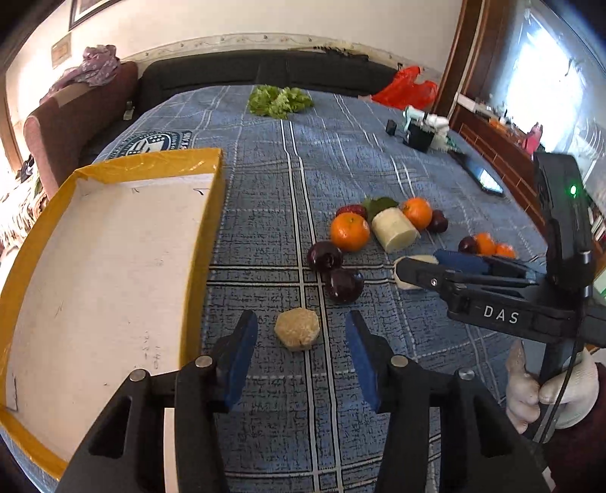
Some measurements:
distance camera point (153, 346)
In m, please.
0.131 m
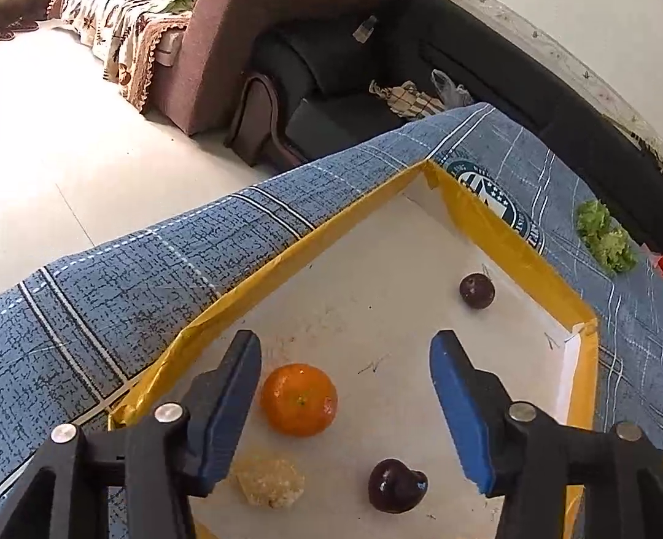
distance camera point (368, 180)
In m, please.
0.324 m
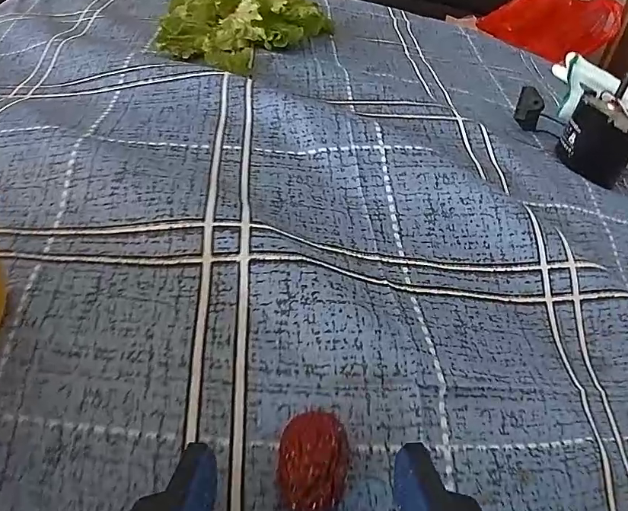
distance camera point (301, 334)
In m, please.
0.164 m
